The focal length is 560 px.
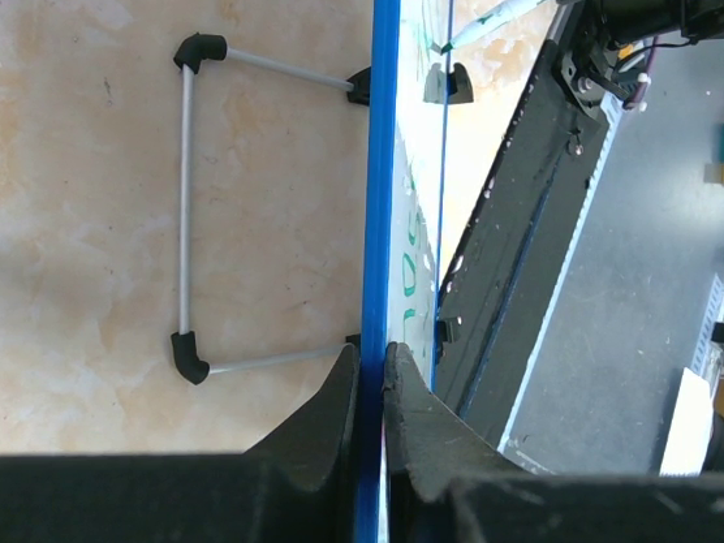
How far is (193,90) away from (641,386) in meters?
0.550

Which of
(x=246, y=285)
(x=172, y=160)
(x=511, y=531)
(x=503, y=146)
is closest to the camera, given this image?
(x=511, y=531)

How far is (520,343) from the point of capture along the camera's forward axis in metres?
0.441

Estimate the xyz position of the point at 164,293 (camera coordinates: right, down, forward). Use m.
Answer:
(-0.089, 0.010, 0.256)

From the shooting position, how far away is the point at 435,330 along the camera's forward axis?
1.183ft

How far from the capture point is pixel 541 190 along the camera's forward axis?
451 millimetres

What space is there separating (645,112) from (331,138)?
1.337 feet

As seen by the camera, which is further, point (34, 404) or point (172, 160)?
point (172, 160)

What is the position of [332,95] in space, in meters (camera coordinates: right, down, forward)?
(-0.016, -0.097, 0.312)

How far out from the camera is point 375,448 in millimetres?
123

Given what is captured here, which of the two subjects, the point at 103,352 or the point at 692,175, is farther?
the point at 692,175

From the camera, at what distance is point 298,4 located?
0.965 feet

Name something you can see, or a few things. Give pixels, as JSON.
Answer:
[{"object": "wire stand", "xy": [186, 207]}]

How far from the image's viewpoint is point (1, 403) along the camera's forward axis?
0.216m

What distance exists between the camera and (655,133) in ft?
1.936

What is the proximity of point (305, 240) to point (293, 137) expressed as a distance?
5.4cm

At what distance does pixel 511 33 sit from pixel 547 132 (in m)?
0.083

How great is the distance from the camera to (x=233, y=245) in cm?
27.7
